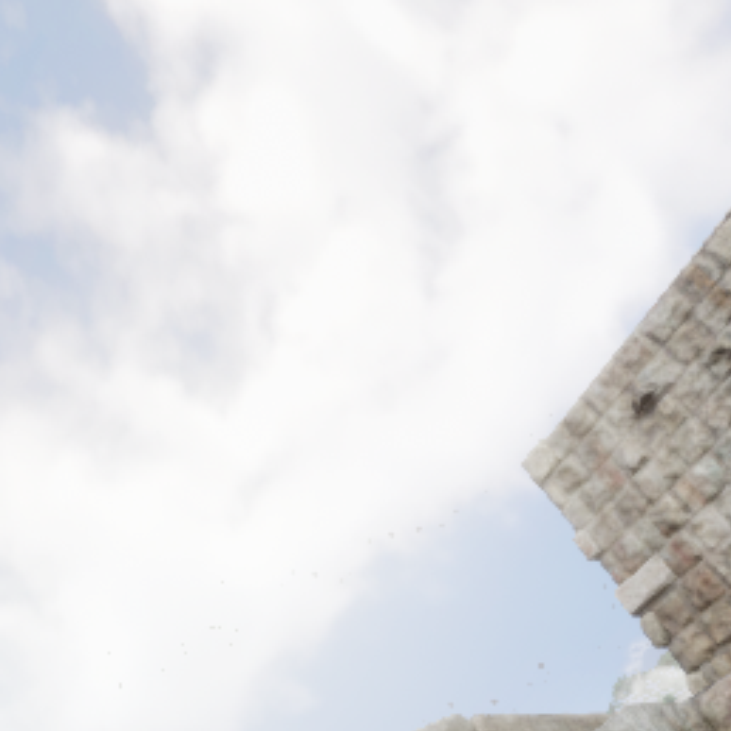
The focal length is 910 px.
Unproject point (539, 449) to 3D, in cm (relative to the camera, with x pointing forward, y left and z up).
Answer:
(1214, -210, -120)

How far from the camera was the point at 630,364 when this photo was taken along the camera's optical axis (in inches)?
448

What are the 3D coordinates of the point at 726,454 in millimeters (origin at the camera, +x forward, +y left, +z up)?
(10290, -3606, -1082)

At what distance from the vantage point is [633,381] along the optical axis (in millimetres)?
11320

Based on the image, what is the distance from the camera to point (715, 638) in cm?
995

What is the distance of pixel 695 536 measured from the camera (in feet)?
34.0

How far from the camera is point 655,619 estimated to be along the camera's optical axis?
10464 mm

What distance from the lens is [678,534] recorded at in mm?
10503

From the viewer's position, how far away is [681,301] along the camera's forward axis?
1105 centimetres

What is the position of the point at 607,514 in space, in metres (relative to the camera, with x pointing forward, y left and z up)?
(11.23, -2.74, -1.88)

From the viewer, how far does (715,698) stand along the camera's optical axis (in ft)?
14.3

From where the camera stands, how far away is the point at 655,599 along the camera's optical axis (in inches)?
415
